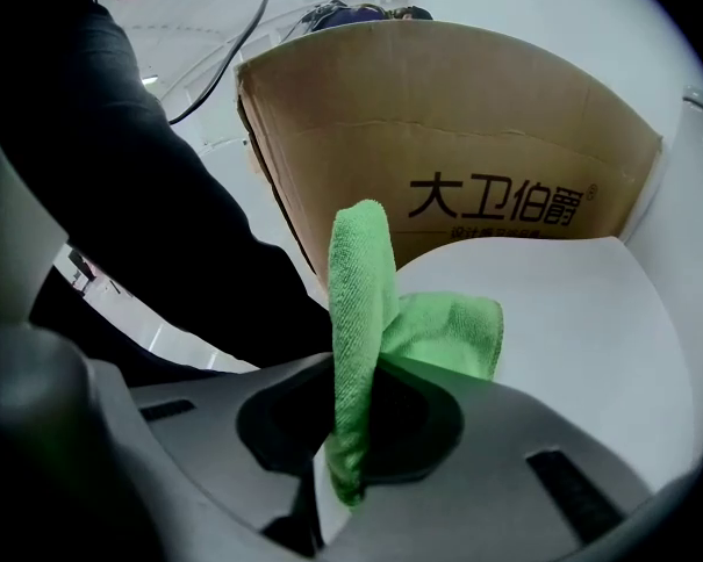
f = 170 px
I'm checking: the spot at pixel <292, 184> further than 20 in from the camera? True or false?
false
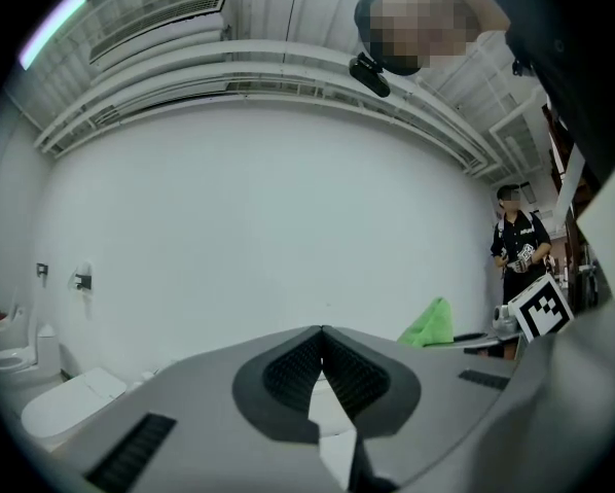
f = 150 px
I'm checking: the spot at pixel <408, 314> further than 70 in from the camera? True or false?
false
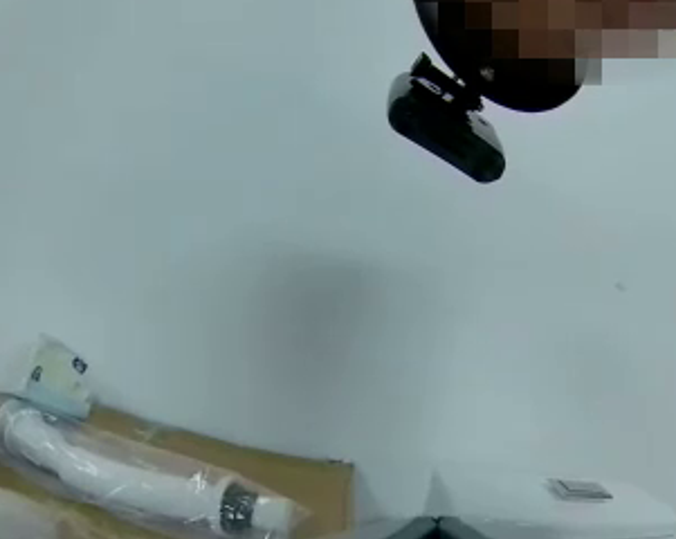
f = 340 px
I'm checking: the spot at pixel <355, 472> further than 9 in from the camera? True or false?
true
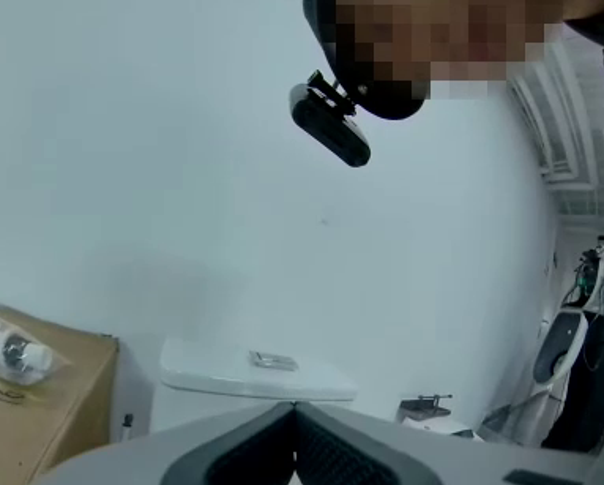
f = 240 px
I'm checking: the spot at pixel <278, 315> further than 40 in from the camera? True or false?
false
